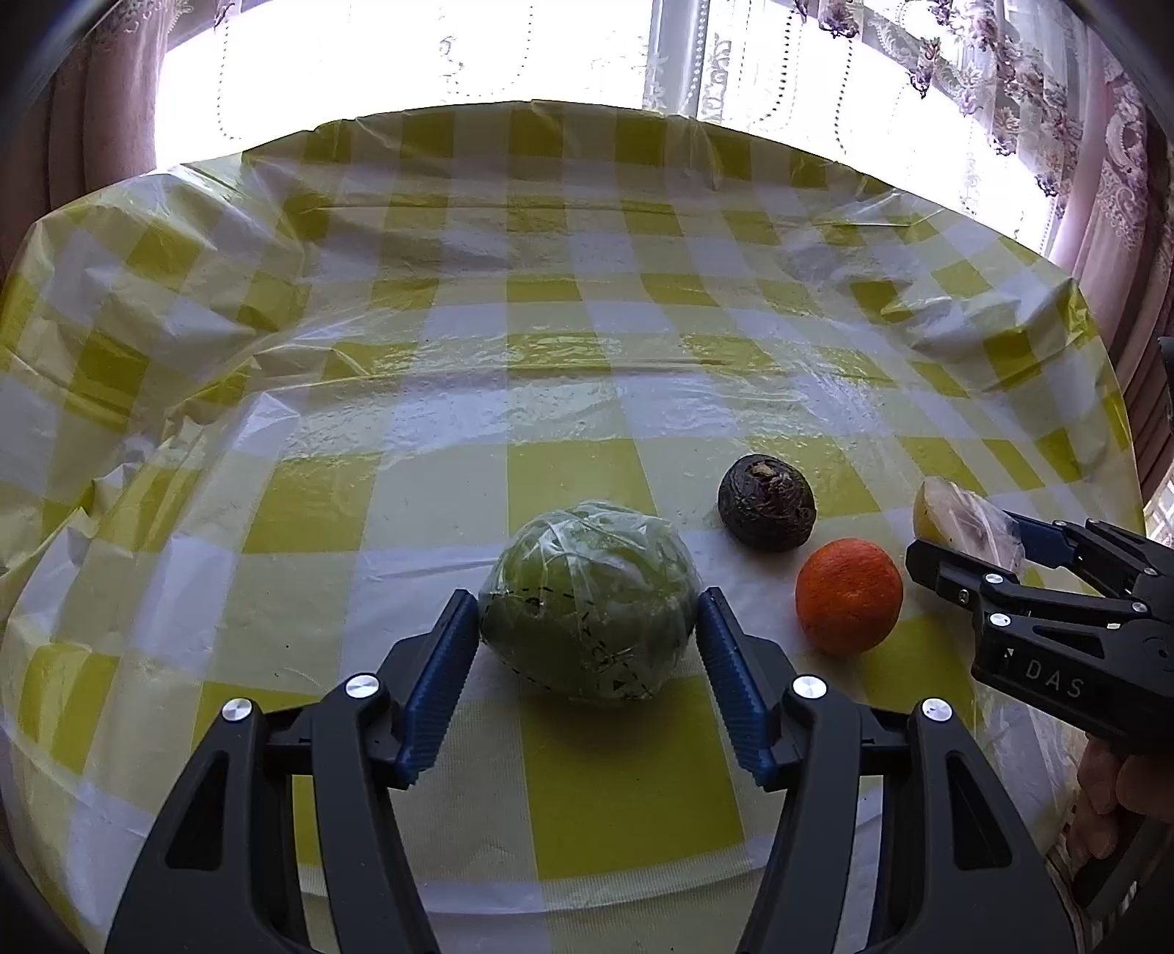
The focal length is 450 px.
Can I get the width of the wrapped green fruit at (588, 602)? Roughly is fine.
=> That'd be about 5 cm.
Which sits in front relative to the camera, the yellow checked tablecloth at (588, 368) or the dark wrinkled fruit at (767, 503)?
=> The dark wrinkled fruit is closer to the camera.
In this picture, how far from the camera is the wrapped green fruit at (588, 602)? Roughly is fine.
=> That's 10 cm.
